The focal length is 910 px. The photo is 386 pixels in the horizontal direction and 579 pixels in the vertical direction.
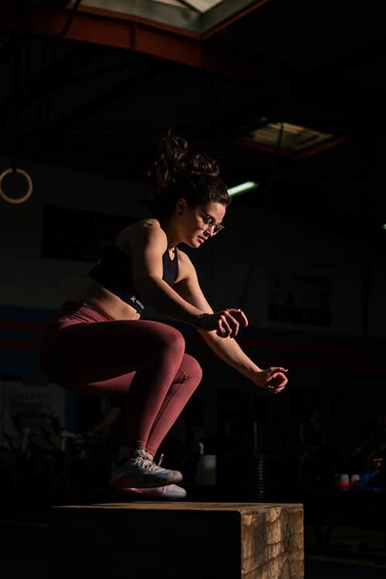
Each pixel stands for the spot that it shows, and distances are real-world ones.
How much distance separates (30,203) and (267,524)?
11.1 m

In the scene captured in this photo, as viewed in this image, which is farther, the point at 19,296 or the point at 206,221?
the point at 19,296

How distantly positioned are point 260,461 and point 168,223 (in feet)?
14.4

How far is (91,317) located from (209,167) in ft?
1.85

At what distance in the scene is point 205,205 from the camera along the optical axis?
2553 millimetres

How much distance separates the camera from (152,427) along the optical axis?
8.18ft

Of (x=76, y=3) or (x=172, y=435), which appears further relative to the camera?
(x=172, y=435)

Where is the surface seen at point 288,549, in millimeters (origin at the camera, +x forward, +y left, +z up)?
(2390, -252, -687)

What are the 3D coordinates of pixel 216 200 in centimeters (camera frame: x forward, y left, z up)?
(257, -7, 25)

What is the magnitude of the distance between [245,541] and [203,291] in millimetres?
11565

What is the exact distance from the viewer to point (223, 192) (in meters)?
2.59

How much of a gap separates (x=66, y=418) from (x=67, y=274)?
211cm

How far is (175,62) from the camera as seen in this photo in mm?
9335

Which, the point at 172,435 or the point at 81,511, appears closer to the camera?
the point at 81,511

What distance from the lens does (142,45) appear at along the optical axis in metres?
9.05

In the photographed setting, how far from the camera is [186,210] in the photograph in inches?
101

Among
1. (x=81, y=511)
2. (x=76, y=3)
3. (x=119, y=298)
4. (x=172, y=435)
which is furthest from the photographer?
(x=172, y=435)

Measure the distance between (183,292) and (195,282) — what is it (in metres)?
0.05

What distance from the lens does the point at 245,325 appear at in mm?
2402

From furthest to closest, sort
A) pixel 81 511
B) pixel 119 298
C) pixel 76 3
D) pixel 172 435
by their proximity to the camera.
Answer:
pixel 172 435
pixel 76 3
pixel 119 298
pixel 81 511

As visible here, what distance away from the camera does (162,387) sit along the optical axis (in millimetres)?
2366

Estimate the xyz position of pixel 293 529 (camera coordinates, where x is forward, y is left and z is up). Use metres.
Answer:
(2.48, -0.27, -0.66)

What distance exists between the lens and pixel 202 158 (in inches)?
105
